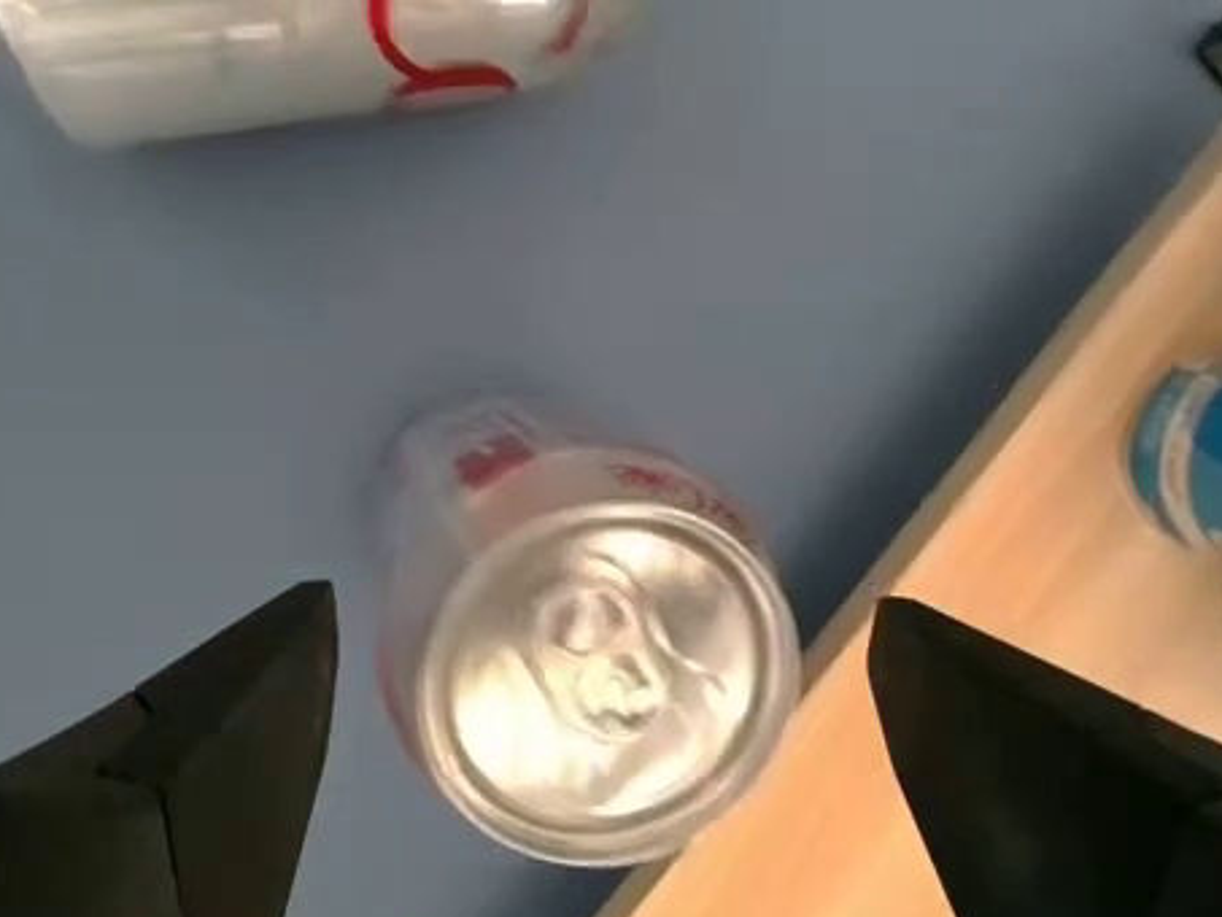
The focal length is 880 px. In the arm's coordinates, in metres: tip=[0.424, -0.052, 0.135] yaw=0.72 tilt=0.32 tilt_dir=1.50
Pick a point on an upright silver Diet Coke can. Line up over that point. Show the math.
Upright silver Diet Coke can: pixel (589, 672)
Where the gripper would land: (575, 603)
Gap right in the picture ≈ 0.002 m
Gap up in the picture ≈ -0.010 m
Picture right, in the arm's axes = (cos(yaw), sin(yaw)) = (cos(0.72), sin(0.72)) = (0.752, 0.659)
Picture up, in the arm's axes = (-sin(yaw), cos(yaw)) = (-0.659, 0.752)
Move = gap right × picture right + gap up × picture up = 0.002 × (0.752, 0.659) + (-0.010) × (-0.659, 0.752) = (0.008, -0.006) m
New position = tip + move = (0.424, -0.052) + (0.008, -0.006) = (0.432, -0.058) m
Distance to move = √(0.008² + (-0.006)²) = 0.010 m
Already lined up (within 0.02 m)? 0.010 < 0.02, so yes
